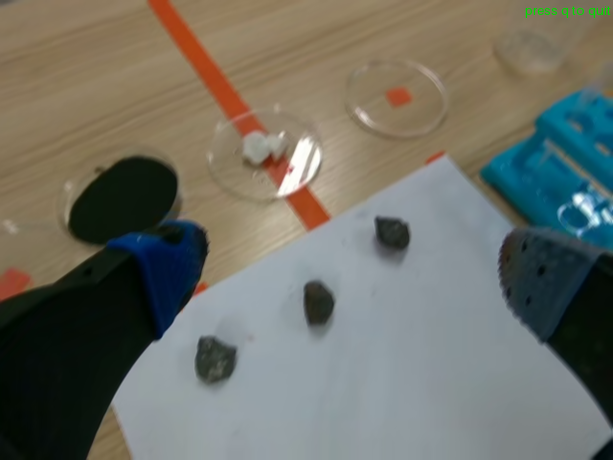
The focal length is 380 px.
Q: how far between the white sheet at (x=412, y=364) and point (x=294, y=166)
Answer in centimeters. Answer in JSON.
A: {"result_cm": 17.1}
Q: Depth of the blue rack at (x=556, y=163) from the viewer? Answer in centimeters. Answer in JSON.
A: {"result_cm": 29.6}
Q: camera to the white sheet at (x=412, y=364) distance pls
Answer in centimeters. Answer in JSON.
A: {"result_cm": 23.8}
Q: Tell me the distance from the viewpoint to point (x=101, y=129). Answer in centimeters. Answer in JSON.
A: {"result_cm": 31.4}
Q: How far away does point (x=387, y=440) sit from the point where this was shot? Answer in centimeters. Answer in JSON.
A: {"result_cm": 21.9}
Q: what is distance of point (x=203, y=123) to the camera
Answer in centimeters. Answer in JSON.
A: {"result_cm": 32.0}
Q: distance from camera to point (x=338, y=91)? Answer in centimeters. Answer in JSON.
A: {"result_cm": 34.2}
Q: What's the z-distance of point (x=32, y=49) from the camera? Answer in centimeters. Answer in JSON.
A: {"result_cm": 35.3}
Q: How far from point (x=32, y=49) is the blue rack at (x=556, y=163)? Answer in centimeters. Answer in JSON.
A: {"result_cm": 47.7}
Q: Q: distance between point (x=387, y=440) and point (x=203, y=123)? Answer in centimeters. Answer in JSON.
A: {"result_cm": 27.5}
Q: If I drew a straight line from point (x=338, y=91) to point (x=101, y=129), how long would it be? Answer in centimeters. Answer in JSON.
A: {"result_cm": 20.8}
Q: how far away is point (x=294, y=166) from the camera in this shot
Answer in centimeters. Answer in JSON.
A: {"result_cm": 30.3}
